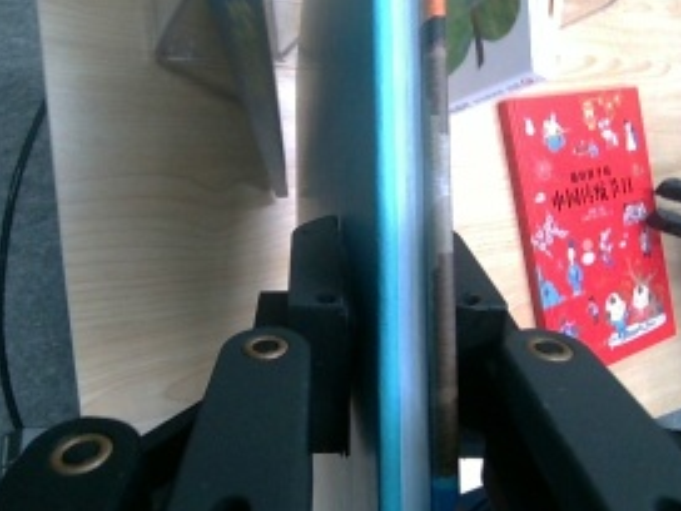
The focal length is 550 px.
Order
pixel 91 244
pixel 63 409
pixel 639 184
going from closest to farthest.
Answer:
1. pixel 91 244
2. pixel 639 184
3. pixel 63 409

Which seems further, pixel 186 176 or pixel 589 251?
pixel 589 251

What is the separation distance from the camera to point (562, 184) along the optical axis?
47.7 cm

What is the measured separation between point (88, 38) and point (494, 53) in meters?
0.23

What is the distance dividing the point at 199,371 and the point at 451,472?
11.08 inches

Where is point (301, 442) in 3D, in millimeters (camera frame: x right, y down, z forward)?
(-4, 20, 58)

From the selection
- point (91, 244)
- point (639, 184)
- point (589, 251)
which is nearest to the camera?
point (91, 244)

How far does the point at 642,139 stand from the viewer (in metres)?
0.53

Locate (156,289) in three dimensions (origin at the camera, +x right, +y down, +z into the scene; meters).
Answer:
(-0.110, 0.020, 0.320)

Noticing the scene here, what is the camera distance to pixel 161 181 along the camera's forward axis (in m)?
0.32

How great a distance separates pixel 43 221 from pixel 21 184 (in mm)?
67

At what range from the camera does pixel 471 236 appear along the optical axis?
0.44 meters

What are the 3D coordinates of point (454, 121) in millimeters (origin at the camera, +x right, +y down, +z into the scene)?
(90, -106, 435)

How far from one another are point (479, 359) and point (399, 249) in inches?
0.88

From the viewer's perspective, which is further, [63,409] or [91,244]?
[63,409]

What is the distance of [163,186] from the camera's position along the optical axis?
0.32m

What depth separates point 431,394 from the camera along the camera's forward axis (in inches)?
2.89

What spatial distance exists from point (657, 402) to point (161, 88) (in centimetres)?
53.4

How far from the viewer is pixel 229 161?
0.34m

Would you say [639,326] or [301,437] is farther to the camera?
[639,326]

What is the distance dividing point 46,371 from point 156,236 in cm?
66.6

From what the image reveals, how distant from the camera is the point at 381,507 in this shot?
0.238 ft

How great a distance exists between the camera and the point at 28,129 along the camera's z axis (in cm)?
84.6
